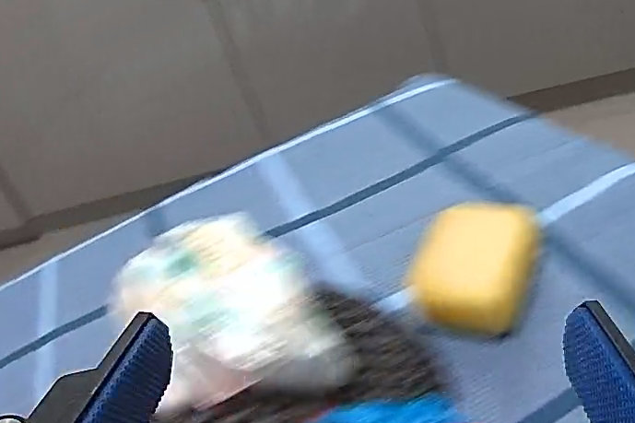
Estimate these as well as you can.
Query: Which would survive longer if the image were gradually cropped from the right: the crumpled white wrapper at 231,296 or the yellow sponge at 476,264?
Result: the crumpled white wrapper
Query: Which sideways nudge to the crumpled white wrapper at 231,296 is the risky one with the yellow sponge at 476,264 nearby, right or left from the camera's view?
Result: right
